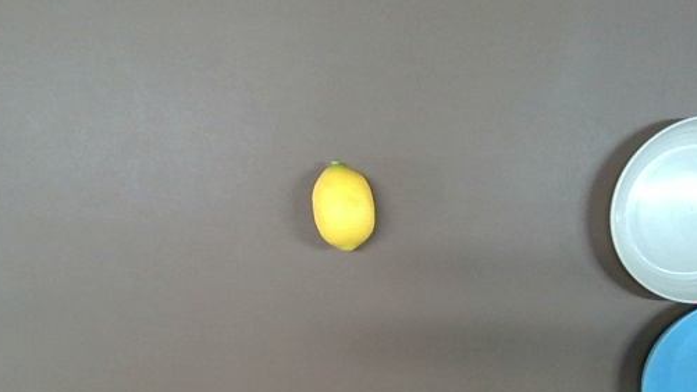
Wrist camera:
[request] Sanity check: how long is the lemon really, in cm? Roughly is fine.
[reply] 9 centimeters, roughly.
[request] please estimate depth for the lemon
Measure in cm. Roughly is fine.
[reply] Its depth is about 53 centimeters.
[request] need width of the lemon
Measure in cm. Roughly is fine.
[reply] Just about 6 centimeters.
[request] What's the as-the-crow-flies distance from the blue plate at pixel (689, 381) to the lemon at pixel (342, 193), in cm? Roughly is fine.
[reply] I get 45 centimeters.
